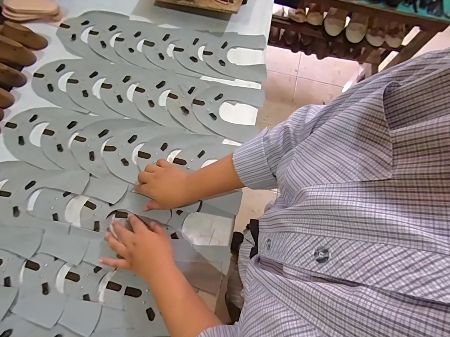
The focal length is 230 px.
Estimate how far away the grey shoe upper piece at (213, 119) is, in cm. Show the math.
Edges: (192, 103), (263, 103)
Physical span: about 16.9 cm
Span in pixels = 263 - 192 = 71 px
Distance from the camera = focal length * physical span / span in pixels = 230 * 16.9 / 71 = 54.7 cm
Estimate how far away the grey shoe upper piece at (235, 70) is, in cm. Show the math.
Edges: (202, 52), (262, 52)
Physical span: about 15.6 cm
Span in pixels = 262 - 202 = 60 px
Distance from the camera = focal length * physical span / span in pixels = 230 * 15.6 / 60 = 59.8 cm
